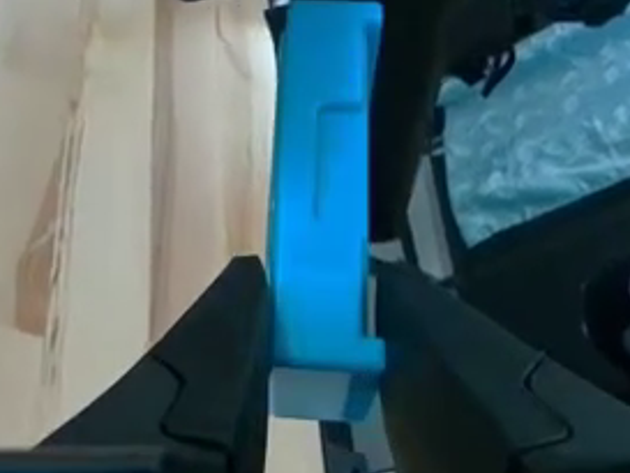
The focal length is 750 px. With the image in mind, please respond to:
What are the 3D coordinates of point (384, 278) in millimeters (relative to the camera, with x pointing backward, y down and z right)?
(-98, 5, 9)

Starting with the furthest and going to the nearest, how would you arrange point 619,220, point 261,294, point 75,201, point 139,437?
point 619,220
point 75,201
point 261,294
point 139,437

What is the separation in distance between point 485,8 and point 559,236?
7.346ft

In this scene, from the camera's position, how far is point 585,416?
0.066 meters

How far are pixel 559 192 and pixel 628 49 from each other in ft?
2.001

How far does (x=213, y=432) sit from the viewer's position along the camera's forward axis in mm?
62

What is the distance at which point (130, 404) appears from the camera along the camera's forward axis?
0.065 m

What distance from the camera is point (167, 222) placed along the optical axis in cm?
32.2

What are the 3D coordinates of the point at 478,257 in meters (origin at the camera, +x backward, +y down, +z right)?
(-2.443, 0.060, 0.511)

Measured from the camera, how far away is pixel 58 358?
0.253 meters

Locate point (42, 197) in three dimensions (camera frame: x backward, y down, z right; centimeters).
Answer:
(-27.5, -1.5, -10.3)

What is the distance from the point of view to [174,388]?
0.224 feet

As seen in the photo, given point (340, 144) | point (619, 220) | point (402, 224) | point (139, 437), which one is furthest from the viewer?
point (619, 220)

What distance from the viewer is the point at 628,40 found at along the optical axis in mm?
2618

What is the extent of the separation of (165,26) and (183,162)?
8.6 cm

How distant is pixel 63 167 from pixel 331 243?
8.27 inches

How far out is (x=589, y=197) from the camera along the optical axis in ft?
7.735

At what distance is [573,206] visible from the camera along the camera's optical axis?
2.366 m

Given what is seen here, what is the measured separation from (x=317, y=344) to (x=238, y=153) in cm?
29.3

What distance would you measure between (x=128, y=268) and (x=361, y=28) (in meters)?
0.194

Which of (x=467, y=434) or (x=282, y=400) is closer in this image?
(x=467, y=434)

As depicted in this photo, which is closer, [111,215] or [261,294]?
[261,294]
